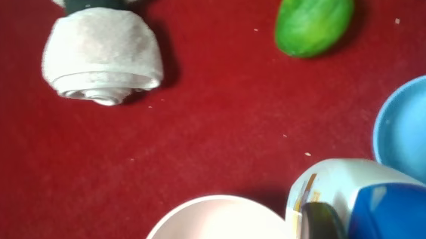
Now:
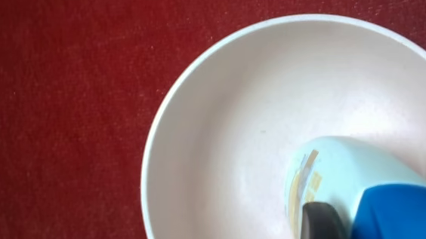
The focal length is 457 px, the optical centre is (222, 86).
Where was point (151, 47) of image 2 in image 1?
[124, 207]
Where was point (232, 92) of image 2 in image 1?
[173, 226]
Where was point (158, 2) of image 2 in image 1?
[122, 179]
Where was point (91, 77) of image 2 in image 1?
[94, 235]
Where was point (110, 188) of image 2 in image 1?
out of view
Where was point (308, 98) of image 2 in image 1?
[218, 214]
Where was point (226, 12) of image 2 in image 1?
[162, 173]
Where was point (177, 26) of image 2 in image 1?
[136, 190]
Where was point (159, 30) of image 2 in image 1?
[127, 195]
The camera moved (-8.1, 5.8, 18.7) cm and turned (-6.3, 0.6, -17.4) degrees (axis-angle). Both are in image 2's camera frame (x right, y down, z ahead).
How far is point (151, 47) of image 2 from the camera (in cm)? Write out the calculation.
In image 1: (124, 207)
Lens distortion: small
Without the rotation = (124, 207) rotated by (6.3, -0.6, 17.4) degrees = (97, 121)
Shift in y = 121 - 47 = 74 px
Pixels from centre = 121 - 86 = 35 px
Depth = (focal length * move down - pixels from centre * move ahead) / shift = (457 * 5.8 - 35 * 18.7) / 74 = (2650.6 - 654.5) / 74 = 1996.1 / 74 = 27.0 cm
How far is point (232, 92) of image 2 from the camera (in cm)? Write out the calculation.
In image 1: (173, 226)
Lens distortion: small
Without the rotation = (173, 226) rotated by (6.3, -0.6, 17.4) degrees = (138, 152)
Shift in x = 138 - 232 = -94 px
Pixels from centre = 138 - 222 = -84 px
Depth = (focal length * move right - pixels from centre * move ahead) / shift = (457 * (-8.1) - (-84) * 18.7) / (-94) = (-3701.7 - (-1570.8)) / (-94) = -2130.9 / (-94) = 22.7 cm
